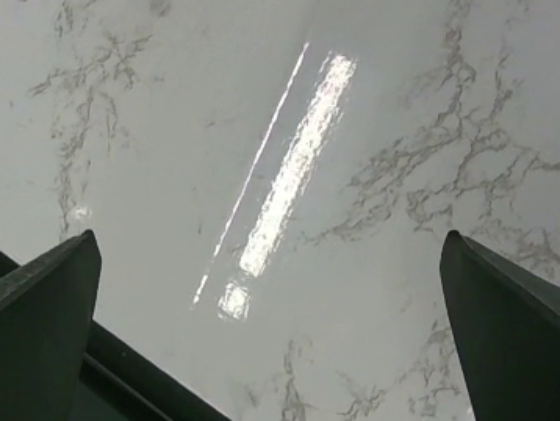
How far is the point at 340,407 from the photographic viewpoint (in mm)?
285

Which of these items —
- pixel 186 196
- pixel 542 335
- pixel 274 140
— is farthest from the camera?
pixel 186 196

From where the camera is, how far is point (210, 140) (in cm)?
29.7

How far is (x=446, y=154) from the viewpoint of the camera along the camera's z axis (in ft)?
0.839

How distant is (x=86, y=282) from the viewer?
5.55 inches

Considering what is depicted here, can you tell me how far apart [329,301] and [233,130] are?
0.300 ft

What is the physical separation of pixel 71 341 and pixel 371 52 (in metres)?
0.185

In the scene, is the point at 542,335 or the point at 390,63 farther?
the point at 390,63

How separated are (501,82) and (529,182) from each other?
42 millimetres

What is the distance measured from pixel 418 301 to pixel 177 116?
14.4 cm

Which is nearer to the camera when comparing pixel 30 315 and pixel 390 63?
pixel 30 315

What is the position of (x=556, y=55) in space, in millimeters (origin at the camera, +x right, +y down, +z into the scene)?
(109, -61, 236)

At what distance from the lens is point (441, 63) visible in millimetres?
253

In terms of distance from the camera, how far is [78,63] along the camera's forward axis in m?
0.323

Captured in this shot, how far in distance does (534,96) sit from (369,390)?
14.4 cm

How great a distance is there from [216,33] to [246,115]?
0.043 m

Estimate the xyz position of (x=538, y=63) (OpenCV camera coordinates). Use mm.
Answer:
(103, -58, 239)

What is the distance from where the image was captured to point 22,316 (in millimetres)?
106

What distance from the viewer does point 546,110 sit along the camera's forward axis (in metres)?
0.240

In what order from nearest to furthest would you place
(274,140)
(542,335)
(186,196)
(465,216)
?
(542,335) → (465,216) → (274,140) → (186,196)

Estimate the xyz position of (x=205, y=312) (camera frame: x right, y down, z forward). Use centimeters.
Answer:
(-3.7, 5.0, 30.7)

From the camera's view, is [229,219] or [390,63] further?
[229,219]

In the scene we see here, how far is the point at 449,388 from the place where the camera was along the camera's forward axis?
265 mm
